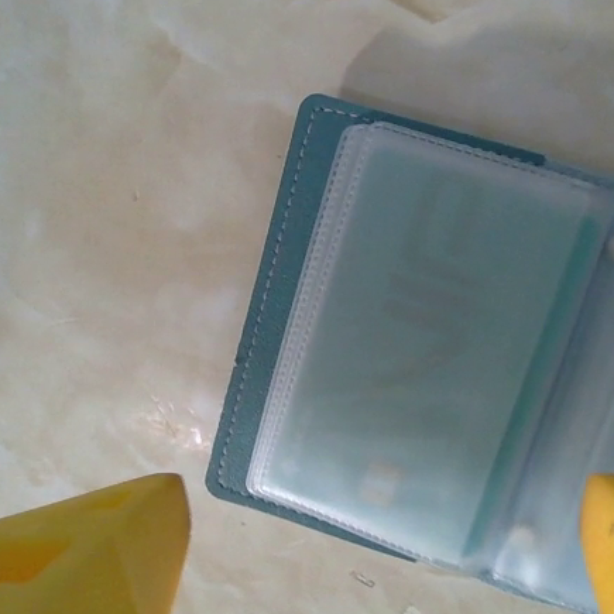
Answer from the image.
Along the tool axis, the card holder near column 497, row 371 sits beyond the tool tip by 3.8 centimeters.
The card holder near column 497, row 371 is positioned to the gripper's right.
